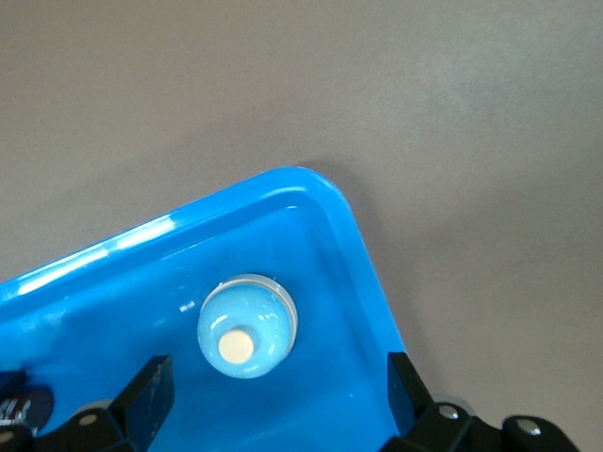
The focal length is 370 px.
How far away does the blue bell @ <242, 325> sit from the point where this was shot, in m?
0.210 meters

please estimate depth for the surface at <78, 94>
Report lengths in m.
0.241 meters

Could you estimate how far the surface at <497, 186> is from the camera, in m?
0.233 meters

